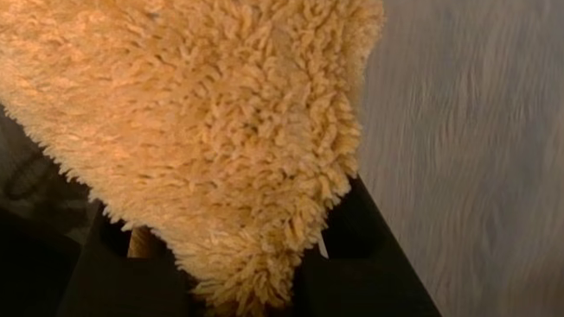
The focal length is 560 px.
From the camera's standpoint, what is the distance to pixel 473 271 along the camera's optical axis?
2.071 ft

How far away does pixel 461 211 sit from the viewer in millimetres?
572

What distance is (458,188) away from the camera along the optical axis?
55.1cm

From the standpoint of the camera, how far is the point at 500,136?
1.698ft

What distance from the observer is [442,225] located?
22.88 inches

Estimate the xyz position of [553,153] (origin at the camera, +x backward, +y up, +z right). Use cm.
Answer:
(-54.0, 0.7, 23.2)

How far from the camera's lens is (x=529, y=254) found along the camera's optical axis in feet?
2.053

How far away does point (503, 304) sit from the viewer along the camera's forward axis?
2.210 ft

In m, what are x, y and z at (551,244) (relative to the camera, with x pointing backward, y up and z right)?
(-0.620, -0.082, 0.261)

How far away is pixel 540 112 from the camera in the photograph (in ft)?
1.659

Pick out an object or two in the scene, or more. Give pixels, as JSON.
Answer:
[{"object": "cloth", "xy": [140, 34]}]

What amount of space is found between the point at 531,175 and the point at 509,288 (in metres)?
0.160

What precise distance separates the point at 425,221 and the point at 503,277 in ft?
0.427
